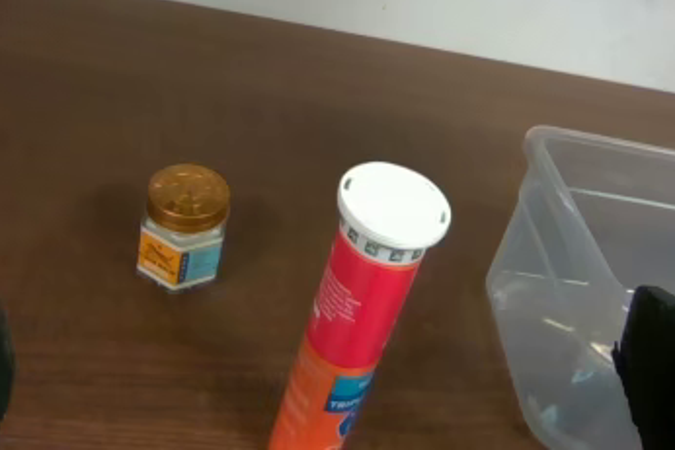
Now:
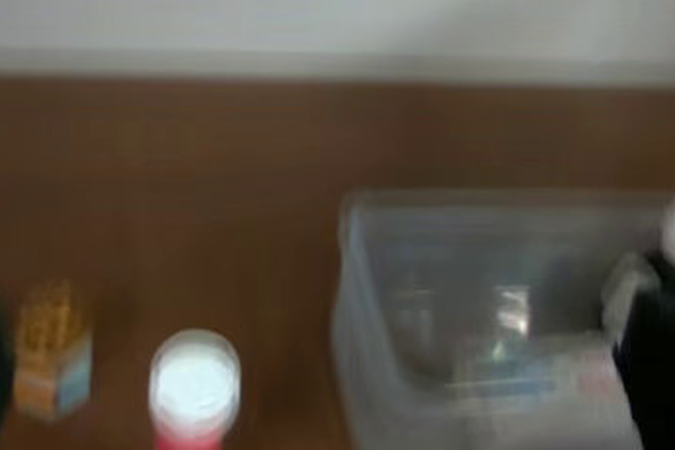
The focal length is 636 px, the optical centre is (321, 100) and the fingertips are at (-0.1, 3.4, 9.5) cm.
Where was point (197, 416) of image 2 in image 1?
[397, 239]
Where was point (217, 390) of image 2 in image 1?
[426, 210]
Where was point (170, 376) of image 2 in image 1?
[364, 187]
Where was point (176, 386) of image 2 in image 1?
[371, 200]
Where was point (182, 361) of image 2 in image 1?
[379, 172]
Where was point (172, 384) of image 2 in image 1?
[366, 198]
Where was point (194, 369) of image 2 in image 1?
[396, 184]
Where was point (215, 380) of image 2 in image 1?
[423, 201]
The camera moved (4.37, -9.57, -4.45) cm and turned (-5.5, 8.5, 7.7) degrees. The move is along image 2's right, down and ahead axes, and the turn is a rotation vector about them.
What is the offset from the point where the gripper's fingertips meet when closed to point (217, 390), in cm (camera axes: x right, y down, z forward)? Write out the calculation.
Match in image 1: (426, 210)
Lens distortion: small
Without the rotation = (426, 210) rotated by (5.5, -8.5, -7.7) degrees = (340, 139)
Parallax in y = 139 - 390 = -251 px
Pixels from centre = 139 - 100 = 39 px
Depth = (focal length × move down - pixels from centre × move ahead) / parallax = (636 × (-9.57) - 39 × (-4.45)) / (-251) = (-6086.52 - (-173.55)) / (-251) = -5912.97 / (-251) = 23.6 cm
Right of the camera = (x - centre x) × depth / focal length = (217 - 321) × 23.6 / 636 = -3.9 cm
Down from the camera = (y - centre y) × depth / focal length = (390 - 100) × 23.6 / 636 = 10.8 cm
Offset = (right, down, depth) - fingertips = (-3.9, 10.8, 23.6) - (-0.1, 3.4, 9.5) = (-3.8, 7.4, 14.1) cm
If I closed now, would that point be between the fingertips? no
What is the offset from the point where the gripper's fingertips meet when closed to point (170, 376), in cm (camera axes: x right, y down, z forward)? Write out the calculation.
Match in image 1: (364, 187)
Lens distortion: small
Without the rotation = (364, 187) rotated by (5.5, -8.5, -7.7) degrees = (277, 125)
Parallax in y = 125 - 376 = -251 px
Pixels from centre = 125 - 100 = 25 px
Depth = (focal length × move down - pixels from centre × move ahead) / parallax = (636 × (-9.57) - 25 × (-4.45)) / (-251) = (-6086.52 - (-111.25)) / (-251) = -5975.27 / (-251) = 23.8 cm
Right of the camera = (x - centre x) × depth / focal length = (170 - 321) × 23.8 / 636 = -5.7 cm
Down from the camera = (y - centre y) × depth / focal length = (376 - 100) × 23.8 / 636 = 10.3 cm
Offset = (right, down, depth) - fingertips = (-5.7, 10.3, 23.8) - (-0.1, 3.4, 9.5) = (-5.6, 6.9, 14.3) cm
If I closed now, would that point be between the fingertips? no
